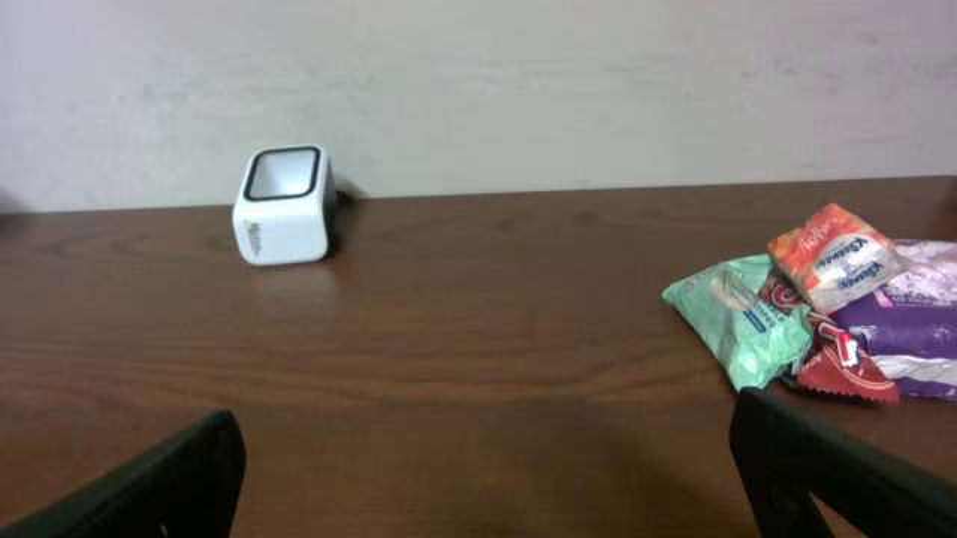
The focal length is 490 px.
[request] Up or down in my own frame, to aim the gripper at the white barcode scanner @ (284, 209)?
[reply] Down.
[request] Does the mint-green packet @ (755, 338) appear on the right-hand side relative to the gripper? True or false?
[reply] True.
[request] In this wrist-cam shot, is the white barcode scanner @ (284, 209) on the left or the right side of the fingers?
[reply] Left.
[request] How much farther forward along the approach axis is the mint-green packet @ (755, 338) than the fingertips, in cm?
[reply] 18.7 cm.
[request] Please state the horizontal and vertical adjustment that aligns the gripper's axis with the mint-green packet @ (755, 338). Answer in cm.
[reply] 17.6 cm to the right, then 9.6 cm down.
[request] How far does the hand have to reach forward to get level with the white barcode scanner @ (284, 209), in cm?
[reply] 37.3 cm.
